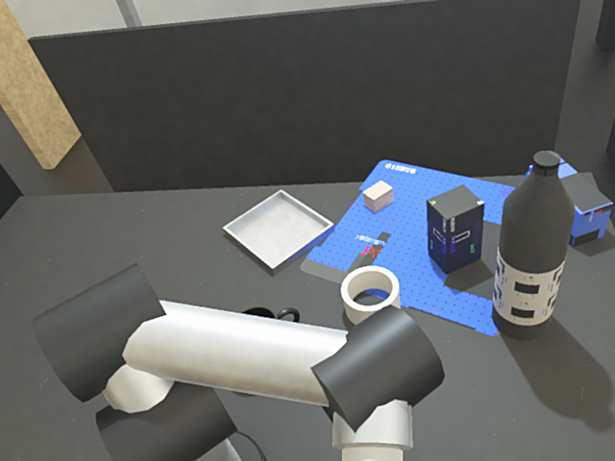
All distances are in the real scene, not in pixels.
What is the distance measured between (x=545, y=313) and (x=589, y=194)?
0.853 feet

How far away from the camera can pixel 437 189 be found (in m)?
1.045

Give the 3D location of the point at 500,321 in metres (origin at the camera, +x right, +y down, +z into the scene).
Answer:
(0.295, 0.139, 0.763)

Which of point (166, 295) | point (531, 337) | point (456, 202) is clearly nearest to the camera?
point (531, 337)

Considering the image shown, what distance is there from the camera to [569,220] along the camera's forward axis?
1.980ft

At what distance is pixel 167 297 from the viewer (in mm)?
968

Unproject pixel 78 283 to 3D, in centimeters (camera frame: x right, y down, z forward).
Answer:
(-44.7, 10.4, 103.9)

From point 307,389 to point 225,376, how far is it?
8.0 centimetres

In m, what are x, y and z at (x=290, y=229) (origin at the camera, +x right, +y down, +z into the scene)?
(-0.033, -0.003, 1.036)

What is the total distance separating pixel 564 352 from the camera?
73.2cm

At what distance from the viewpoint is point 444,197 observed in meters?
0.828

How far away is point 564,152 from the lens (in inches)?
95.23

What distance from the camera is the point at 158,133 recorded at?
4.971ft

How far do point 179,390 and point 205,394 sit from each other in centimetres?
2.6

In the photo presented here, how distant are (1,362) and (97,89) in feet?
2.621

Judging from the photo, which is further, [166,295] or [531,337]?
[166,295]

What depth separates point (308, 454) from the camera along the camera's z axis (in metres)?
0.702

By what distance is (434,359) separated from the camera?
490mm

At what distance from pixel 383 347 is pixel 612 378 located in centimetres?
42.1

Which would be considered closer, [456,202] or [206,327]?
[206,327]

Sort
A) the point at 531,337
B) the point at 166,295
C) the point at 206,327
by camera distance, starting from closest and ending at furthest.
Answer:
1. the point at 206,327
2. the point at 531,337
3. the point at 166,295

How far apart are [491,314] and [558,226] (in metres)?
0.248
